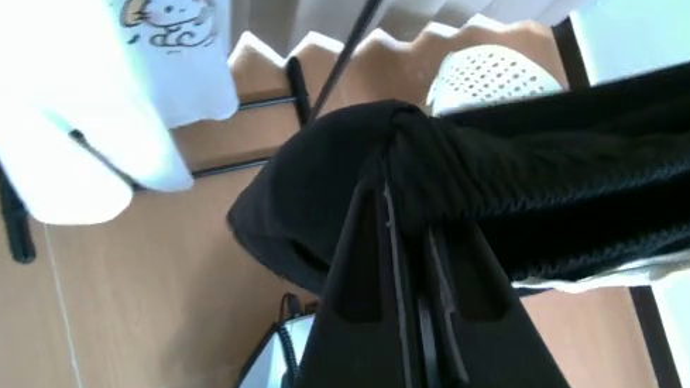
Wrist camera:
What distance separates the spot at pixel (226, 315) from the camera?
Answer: Looks like 123.5 centimetres.
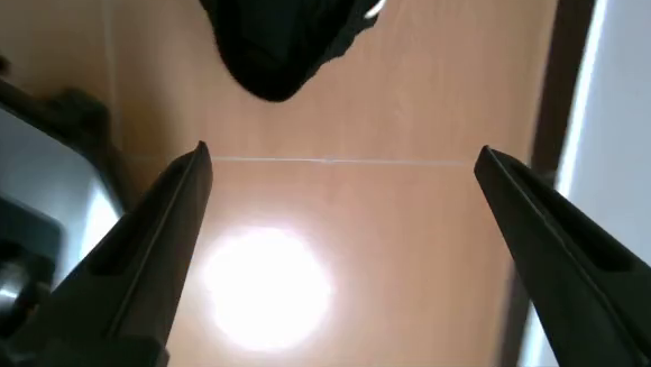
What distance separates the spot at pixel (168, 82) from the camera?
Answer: Looks like 66.4 centimetres.
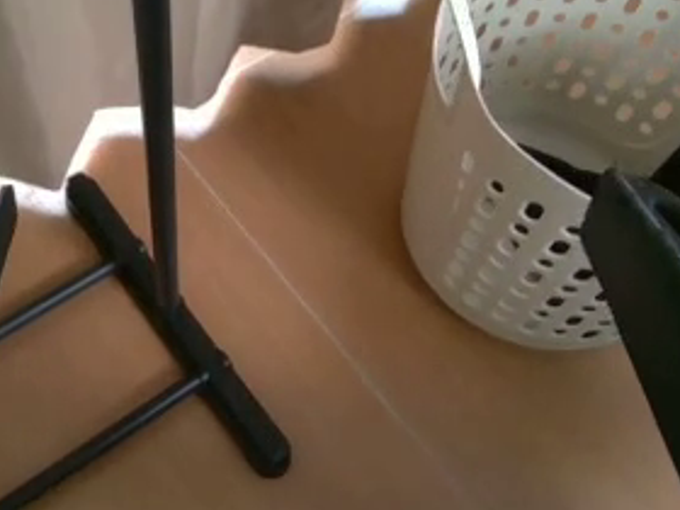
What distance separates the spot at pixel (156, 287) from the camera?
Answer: Looks like 78.7 centimetres.
